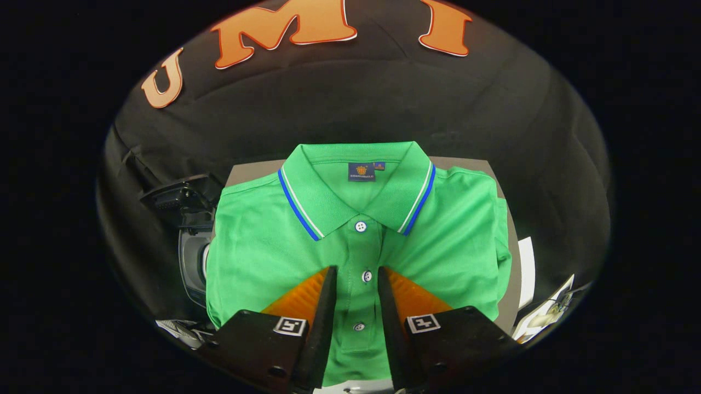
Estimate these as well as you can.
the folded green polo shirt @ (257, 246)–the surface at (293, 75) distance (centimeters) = 50.4
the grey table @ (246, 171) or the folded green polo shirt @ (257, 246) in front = folded green polo shirt
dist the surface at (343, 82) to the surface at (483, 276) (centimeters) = 57.1
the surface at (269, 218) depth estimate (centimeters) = 16.8
